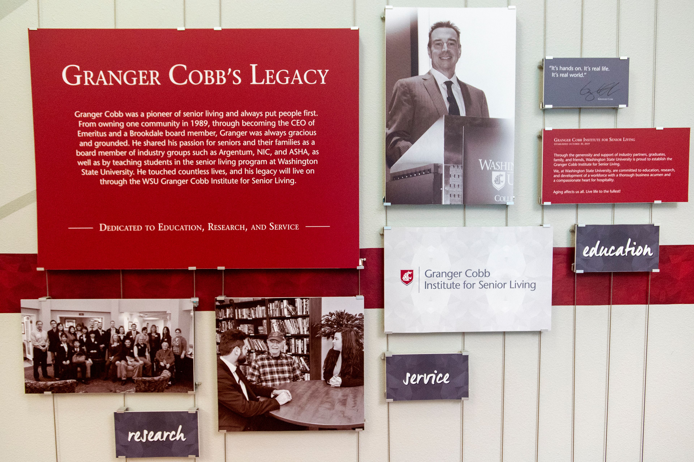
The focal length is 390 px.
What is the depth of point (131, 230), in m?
1.138
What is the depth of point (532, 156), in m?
1.198
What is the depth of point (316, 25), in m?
1.154
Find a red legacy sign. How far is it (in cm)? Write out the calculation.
Pixel: (196, 146)
Edges: (34, 140), (357, 151)
Size in pixels = √((357 − 34)² + (151 − 140)²) = 323 px
Real size ≈ 92.7 cm
Distance = focal length × real size / size in pixels = 390 × 92.7 / 323 = 111.9 cm
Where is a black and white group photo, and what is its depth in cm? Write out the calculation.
Pixel: (107, 346)
Edges: (23, 344), (192, 346)
Size in pixels = √((192 − 23)² + (346 − 344)²) = 169 px
Real size ≈ 50.2 cm
Distance = focal length × real size / size in pixels = 390 × 50.2 / 169 = 115.8 cm
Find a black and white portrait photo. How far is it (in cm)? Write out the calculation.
Pixel: (450, 105)
Edges: (449, 203), (450, 9)
Size in pixels = √((450 − 449)² + (203 − 9)²) = 194 px
Real size ≈ 57.0 cm
Distance = focal length × real size / size in pixels = 390 × 57.0 / 194 = 114.6 cm
